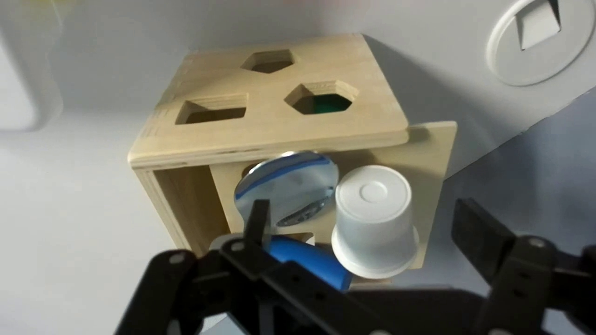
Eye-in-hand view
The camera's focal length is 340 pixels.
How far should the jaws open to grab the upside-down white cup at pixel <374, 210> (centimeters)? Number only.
4.0
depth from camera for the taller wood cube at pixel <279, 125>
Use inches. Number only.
7.1
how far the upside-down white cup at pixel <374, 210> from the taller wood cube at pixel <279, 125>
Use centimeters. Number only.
6.5
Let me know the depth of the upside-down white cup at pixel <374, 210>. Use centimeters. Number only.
16.8
